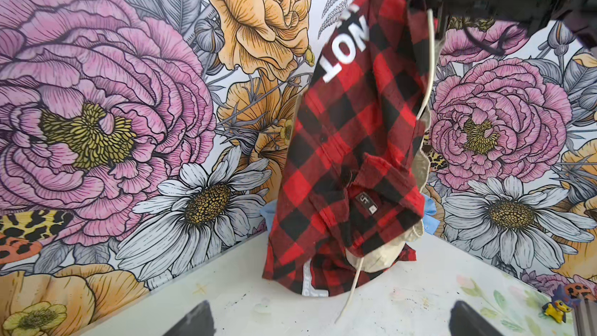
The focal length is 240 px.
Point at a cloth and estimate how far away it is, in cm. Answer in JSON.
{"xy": [349, 201], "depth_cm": 41.9}
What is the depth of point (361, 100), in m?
0.376
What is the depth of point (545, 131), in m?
0.592
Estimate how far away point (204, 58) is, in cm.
42.7
